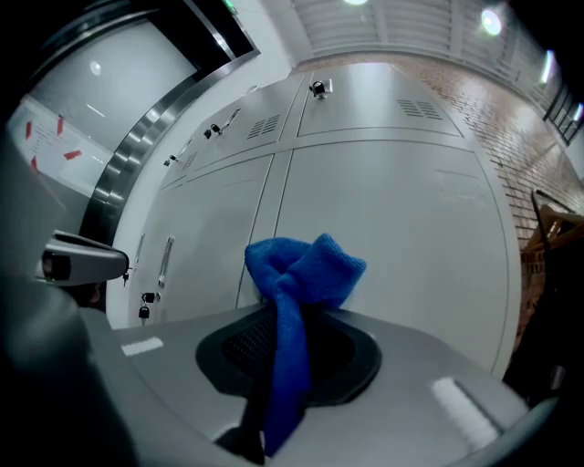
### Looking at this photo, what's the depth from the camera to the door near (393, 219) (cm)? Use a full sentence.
Looking through the camera, the door near (393, 219) is about 10.8cm away.

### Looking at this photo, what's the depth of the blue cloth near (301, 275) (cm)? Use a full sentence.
Looking through the camera, the blue cloth near (301, 275) is about 9.2cm away.

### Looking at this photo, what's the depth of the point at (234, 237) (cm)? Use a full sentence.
Looking through the camera, the point at (234, 237) is about 16.8cm away.

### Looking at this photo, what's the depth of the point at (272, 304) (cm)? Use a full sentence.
Looking through the camera, the point at (272, 304) is about 9.6cm away.

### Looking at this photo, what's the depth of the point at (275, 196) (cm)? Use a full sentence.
Looking through the camera, the point at (275, 196) is about 16.5cm away.

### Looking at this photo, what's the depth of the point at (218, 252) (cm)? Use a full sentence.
Looking through the camera, the point at (218, 252) is about 17.1cm away.

